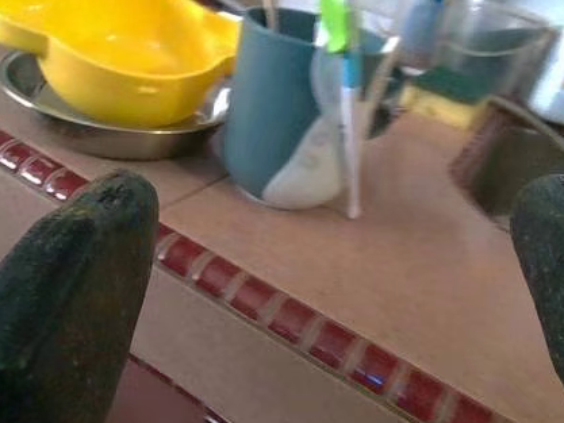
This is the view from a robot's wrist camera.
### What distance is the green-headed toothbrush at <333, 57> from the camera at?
around 23.8 cm

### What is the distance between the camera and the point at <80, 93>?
around 28.4 cm

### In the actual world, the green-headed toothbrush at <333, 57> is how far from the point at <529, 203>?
around 16.0 cm

